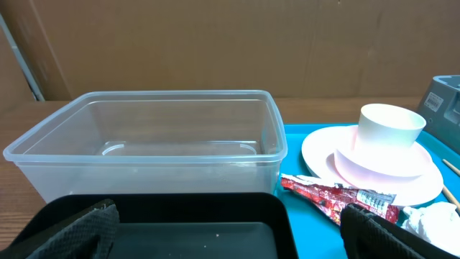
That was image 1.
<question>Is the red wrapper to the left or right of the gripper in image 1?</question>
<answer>right</answer>
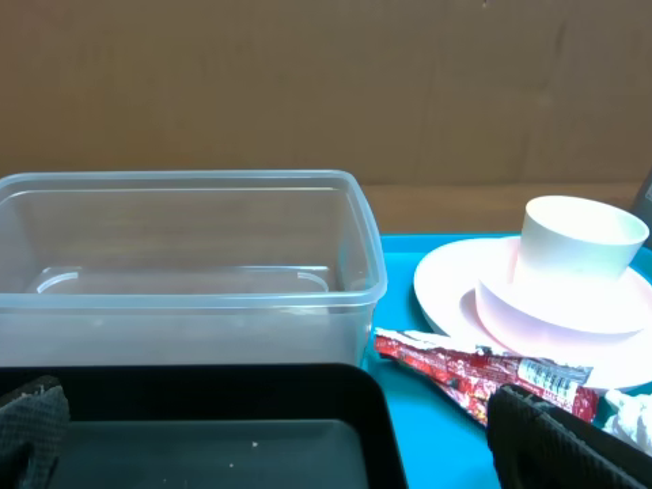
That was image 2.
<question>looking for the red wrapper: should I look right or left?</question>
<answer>right</answer>
